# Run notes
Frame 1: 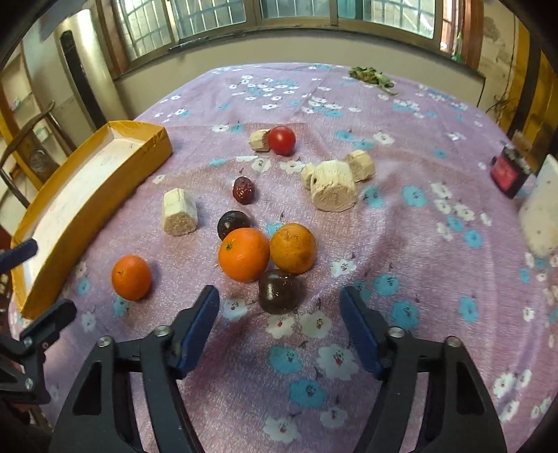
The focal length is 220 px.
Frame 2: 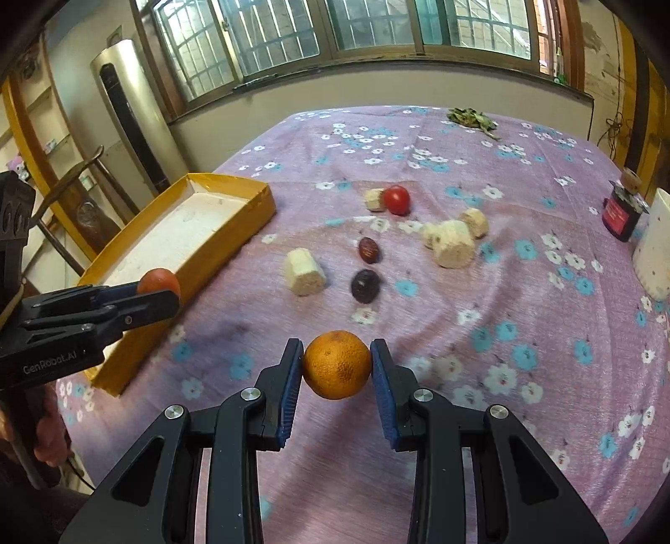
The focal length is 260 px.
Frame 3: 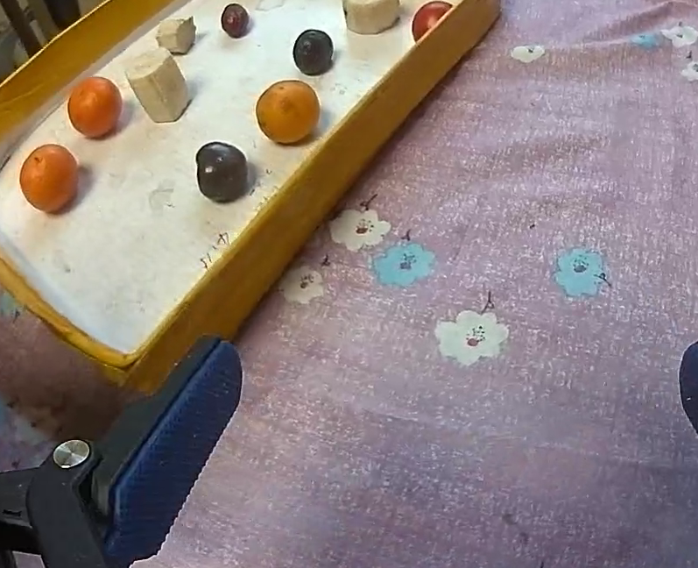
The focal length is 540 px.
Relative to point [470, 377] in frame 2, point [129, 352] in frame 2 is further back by 4 cm.
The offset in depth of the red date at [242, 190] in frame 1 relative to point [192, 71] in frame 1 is -90 cm.
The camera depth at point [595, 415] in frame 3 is 17 cm.
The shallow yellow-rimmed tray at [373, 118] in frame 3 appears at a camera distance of 23 cm.
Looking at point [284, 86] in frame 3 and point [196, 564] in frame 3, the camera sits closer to point [196, 564] in frame 3.
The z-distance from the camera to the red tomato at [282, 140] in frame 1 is 20 cm.
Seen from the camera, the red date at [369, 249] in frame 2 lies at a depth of 22 cm.
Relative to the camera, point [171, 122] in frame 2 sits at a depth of 143 cm.
